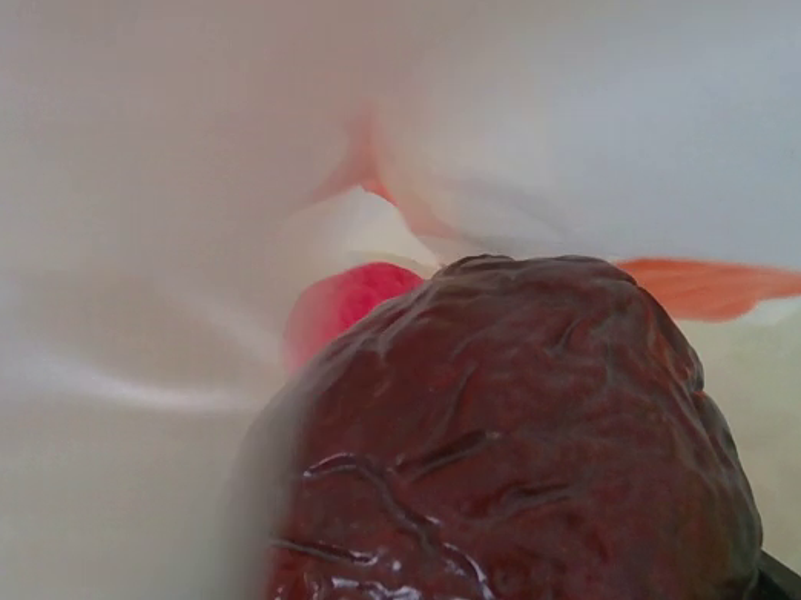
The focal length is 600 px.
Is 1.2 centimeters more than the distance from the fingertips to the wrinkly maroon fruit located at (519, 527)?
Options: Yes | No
No
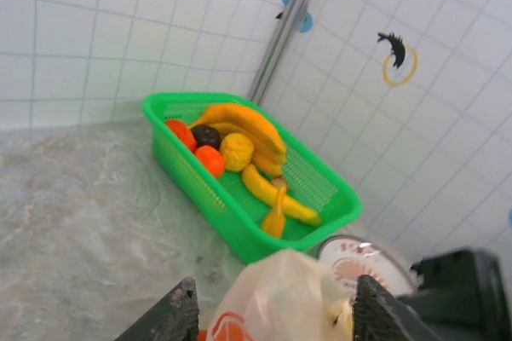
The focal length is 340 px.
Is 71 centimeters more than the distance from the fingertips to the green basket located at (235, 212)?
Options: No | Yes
Yes
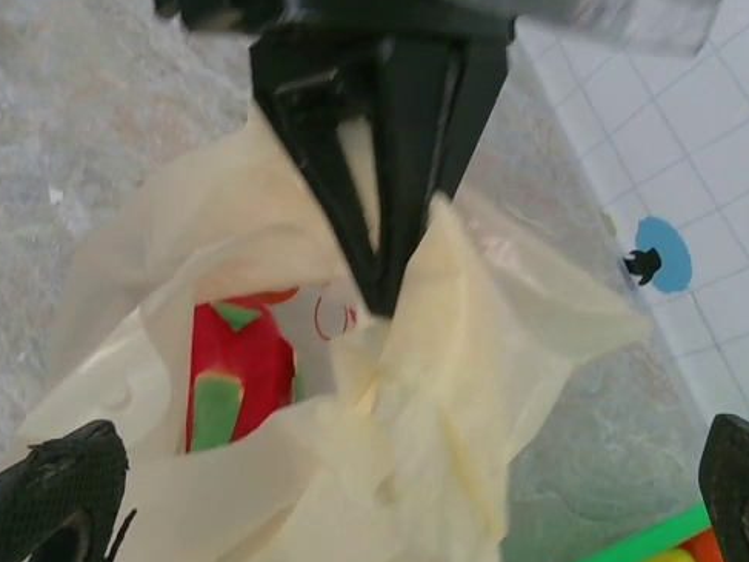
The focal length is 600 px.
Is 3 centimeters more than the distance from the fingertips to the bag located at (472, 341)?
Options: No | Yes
No
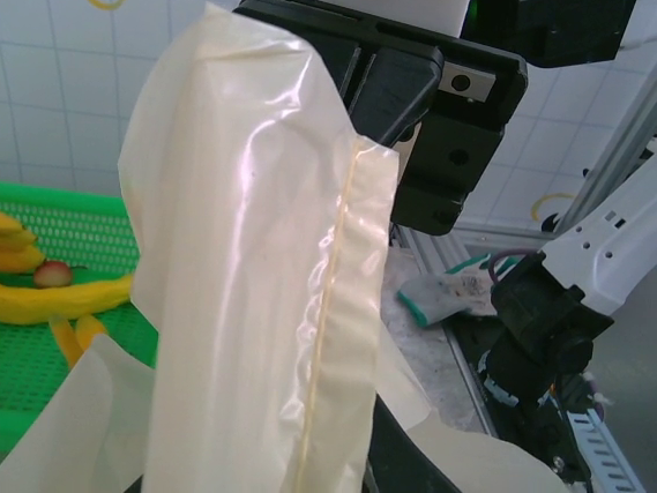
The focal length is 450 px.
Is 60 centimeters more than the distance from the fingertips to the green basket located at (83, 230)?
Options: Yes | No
Yes
